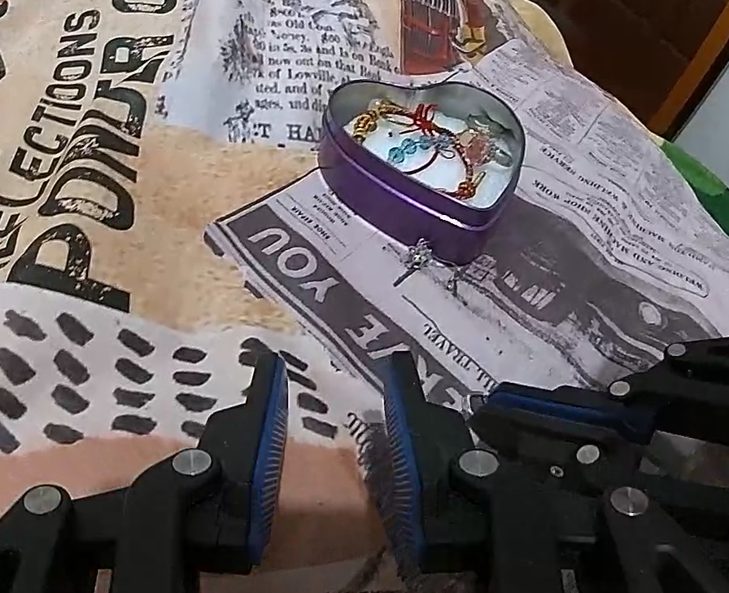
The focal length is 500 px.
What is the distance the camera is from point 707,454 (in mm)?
169

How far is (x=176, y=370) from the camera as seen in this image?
14.8 cm

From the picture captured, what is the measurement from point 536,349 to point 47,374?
0.175m

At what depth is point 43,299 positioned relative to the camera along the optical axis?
12.6 centimetres

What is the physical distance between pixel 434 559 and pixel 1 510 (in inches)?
3.97

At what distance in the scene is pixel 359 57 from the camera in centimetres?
28.0

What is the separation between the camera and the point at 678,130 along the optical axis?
3.534ft

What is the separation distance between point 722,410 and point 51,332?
0.201 m

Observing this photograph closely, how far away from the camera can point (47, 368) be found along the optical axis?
0.392 ft

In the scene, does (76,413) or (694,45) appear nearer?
(76,413)

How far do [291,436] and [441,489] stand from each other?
2.62 inches

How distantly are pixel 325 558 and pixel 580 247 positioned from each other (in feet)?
0.628

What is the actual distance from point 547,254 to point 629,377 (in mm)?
89

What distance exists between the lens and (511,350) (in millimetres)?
193

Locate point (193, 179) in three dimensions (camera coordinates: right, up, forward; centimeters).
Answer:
(-7.5, 5.0, 20.6)

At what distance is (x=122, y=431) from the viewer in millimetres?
121

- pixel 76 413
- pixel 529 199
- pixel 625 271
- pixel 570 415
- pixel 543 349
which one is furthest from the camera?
pixel 529 199

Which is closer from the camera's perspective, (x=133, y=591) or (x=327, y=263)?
(x=133, y=591)

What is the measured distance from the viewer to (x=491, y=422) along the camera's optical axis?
16.3cm

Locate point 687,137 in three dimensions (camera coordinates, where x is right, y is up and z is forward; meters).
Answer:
(0.849, 0.385, 1.055)

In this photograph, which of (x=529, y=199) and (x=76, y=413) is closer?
(x=76, y=413)

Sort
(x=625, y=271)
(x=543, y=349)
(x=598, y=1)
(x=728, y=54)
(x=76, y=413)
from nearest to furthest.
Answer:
(x=76, y=413) < (x=543, y=349) < (x=625, y=271) < (x=728, y=54) < (x=598, y=1)

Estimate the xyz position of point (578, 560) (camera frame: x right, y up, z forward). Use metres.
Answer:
(0.034, -0.043, 0.067)
